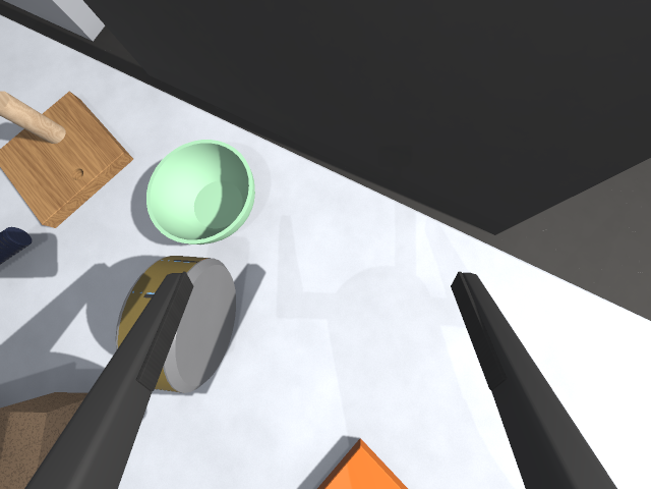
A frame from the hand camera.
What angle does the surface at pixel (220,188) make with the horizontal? 0 deg
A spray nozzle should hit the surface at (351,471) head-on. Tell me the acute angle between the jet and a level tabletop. 90 deg
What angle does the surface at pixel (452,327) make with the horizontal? 0 deg
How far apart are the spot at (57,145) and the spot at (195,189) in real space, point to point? 14.6 centimeters
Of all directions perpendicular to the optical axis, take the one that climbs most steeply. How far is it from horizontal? 13 deg
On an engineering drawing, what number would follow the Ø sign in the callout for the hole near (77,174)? 1.1 centimeters
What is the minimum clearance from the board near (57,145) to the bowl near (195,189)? 6.3 centimeters
